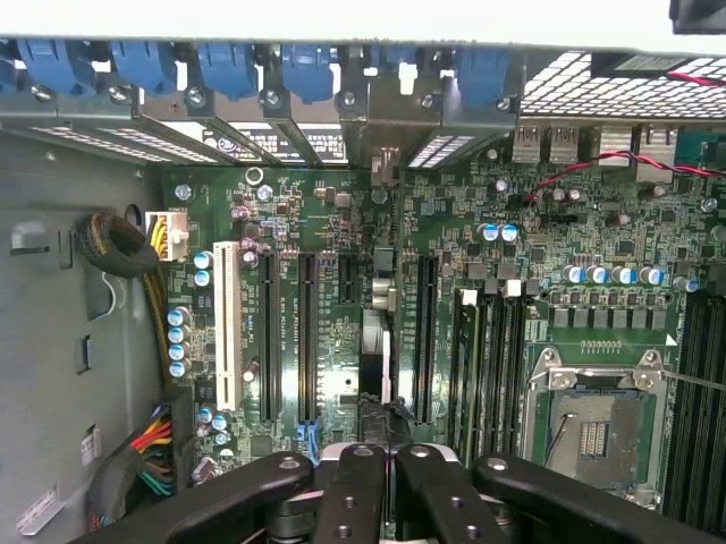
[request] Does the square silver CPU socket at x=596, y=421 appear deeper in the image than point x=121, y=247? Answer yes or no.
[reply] Yes.
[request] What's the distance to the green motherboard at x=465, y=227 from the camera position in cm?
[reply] 22.9
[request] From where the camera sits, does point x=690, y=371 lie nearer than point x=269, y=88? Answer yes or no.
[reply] No.
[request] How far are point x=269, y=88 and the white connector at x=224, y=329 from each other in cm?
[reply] 14.0
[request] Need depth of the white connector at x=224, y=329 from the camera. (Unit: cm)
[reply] 22.4
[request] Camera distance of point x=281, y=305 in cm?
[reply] 23.4
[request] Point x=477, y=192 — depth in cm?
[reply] 22.7
